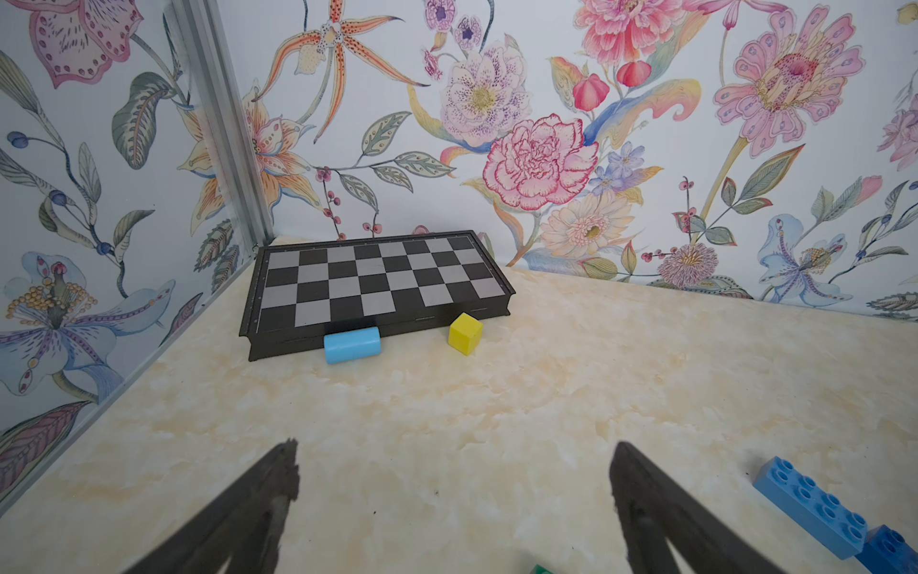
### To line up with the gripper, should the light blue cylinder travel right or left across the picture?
right

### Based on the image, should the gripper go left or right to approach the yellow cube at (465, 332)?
right

